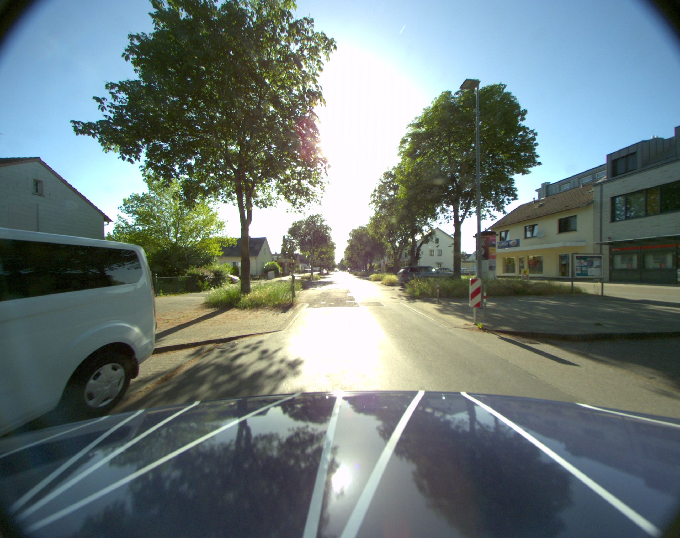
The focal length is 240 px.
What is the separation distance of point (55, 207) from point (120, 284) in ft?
70.1

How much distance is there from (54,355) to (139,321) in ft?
3.30

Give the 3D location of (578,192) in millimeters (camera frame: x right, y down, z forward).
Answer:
(22150, -7326, 22272)

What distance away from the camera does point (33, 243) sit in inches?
583

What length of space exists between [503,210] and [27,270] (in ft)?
54.6

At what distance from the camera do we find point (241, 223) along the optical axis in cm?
1062

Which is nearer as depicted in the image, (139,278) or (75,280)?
(75,280)

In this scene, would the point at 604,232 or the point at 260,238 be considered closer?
the point at 604,232

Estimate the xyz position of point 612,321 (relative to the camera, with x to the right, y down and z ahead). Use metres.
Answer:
(7.84, 1.45, 6.89)

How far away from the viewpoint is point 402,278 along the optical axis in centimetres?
1945

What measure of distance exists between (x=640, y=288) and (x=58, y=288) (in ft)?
76.3

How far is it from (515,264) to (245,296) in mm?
28940

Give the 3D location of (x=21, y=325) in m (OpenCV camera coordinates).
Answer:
(-2.68, 0.45, 2.00)

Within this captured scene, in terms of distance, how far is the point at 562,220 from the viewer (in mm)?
21066

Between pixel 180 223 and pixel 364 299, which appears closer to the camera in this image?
pixel 364 299

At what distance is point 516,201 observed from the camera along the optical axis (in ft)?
40.0

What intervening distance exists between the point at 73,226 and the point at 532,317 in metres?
27.4

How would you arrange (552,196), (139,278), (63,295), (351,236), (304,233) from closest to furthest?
(63,295) → (139,278) → (552,196) → (304,233) → (351,236)

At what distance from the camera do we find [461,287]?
1235cm

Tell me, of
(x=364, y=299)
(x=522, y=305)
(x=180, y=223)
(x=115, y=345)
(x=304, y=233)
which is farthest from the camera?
(x=304, y=233)

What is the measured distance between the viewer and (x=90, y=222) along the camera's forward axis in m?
18.2

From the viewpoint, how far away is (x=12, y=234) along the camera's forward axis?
544 inches

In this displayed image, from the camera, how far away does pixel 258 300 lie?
9995 mm
